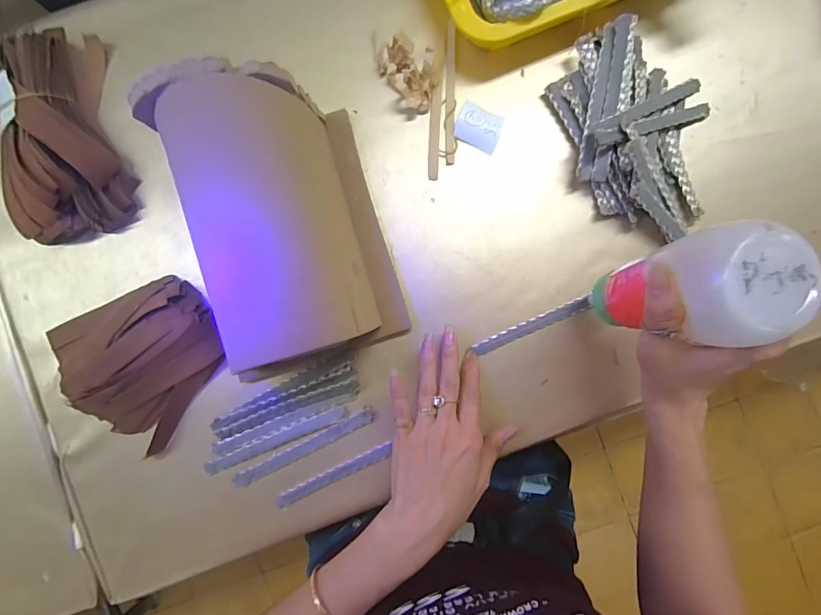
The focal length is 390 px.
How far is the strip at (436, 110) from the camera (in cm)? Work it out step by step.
Edges: (438, 58), (432, 180)
Physical size ≈ 11.2 cm
Apparent size = √((438 − 432)² + (180 − 58)²) = 122 px
Distance from the camera = focal length × physical size ÷ apparent size = 390 × 11.2 ÷ 122 = 35.8 cm
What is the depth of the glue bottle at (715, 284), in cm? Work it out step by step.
Edges: (593, 287), (820, 287)
Physical size ≈ 14.6 cm
Apparent size = 820 − 593 = 227 px
Distance from the camera = focal length × physical size ÷ apparent size = 390 × 14.6 ÷ 227 = 25.1 cm
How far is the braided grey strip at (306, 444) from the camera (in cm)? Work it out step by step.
Edges: (234, 483), (374, 412)
Physical size ≈ 13.8 cm
Apparent size = √((374 − 234)² + (483 − 412)²) = 157 px
Distance from the camera = focal length × physical size ÷ apparent size = 390 × 13.8 ÷ 157 = 34.3 cm
